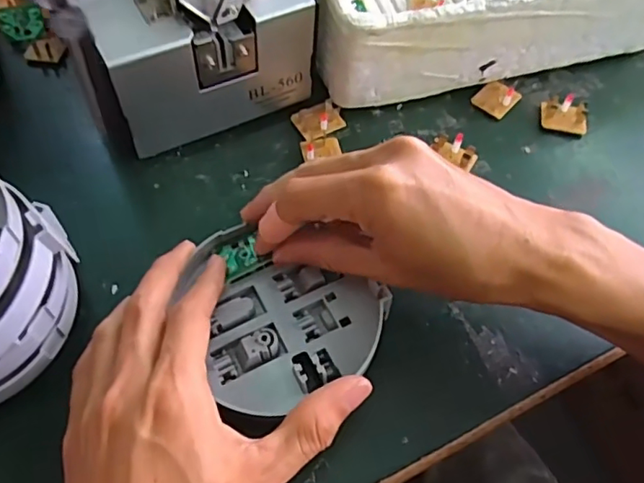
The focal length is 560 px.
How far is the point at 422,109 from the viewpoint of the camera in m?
0.39

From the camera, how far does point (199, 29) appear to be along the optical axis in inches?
11.97

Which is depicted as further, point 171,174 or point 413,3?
point 413,3

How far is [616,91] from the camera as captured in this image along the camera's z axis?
1.316 ft

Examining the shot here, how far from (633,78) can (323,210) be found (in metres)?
0.30

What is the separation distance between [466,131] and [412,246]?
168 millimetres

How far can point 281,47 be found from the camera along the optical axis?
0.34 metres

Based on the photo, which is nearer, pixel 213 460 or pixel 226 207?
pixel 213 460

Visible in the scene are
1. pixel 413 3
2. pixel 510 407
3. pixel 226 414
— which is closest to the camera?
pixel 226 414

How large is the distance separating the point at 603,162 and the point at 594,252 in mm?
149

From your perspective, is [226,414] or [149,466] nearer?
[149,466]

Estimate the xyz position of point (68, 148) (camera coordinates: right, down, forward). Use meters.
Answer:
(-0.165, -0.061, 0.369)

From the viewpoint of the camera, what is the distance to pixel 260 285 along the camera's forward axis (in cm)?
29.4

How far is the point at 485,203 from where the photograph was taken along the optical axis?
250 mm

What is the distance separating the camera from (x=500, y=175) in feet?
1.18

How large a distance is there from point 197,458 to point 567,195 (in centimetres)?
27.1

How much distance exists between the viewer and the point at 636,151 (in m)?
0.38

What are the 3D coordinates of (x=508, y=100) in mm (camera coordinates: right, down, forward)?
(128, -97, 386)

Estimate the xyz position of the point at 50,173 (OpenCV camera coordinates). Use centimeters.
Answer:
(-17.0, -4.3, 35.5)

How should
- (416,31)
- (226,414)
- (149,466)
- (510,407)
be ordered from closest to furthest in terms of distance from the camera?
(149,466), (226,414), (510,407), (416,31)

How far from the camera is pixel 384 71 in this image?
0.35 m

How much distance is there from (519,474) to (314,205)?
1.157ft

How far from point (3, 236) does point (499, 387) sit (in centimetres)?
23.9
